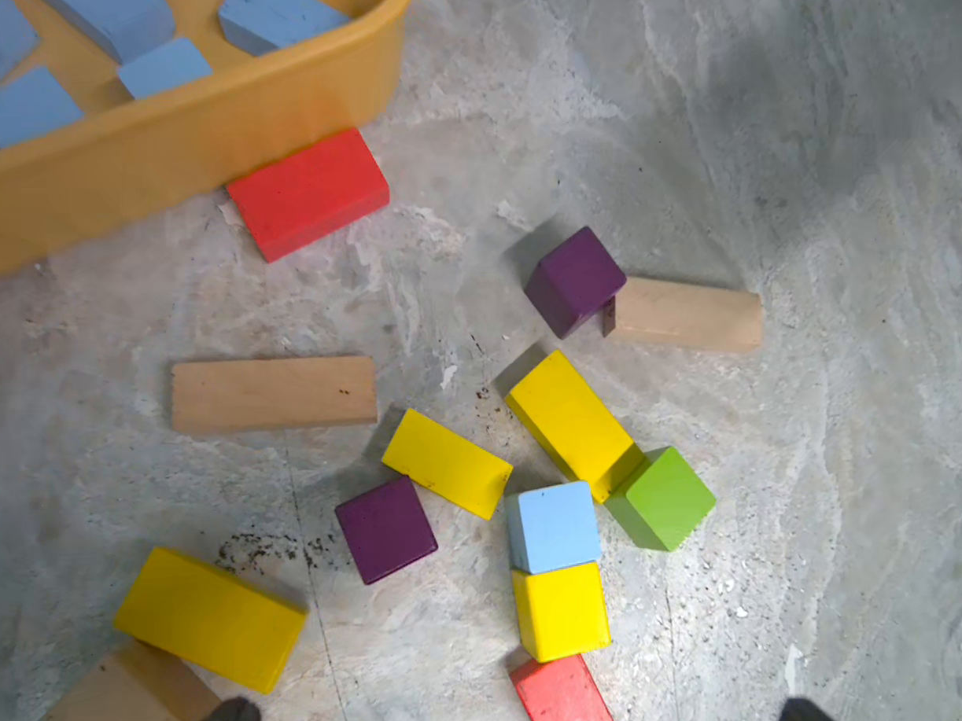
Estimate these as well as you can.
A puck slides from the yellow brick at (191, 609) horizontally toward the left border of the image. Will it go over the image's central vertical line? No.
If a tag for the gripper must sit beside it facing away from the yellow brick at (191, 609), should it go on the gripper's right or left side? Right.
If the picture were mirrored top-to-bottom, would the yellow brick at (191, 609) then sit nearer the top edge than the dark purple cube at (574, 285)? Yes.
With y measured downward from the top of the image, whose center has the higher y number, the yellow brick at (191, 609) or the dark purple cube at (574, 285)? The yellow brick.
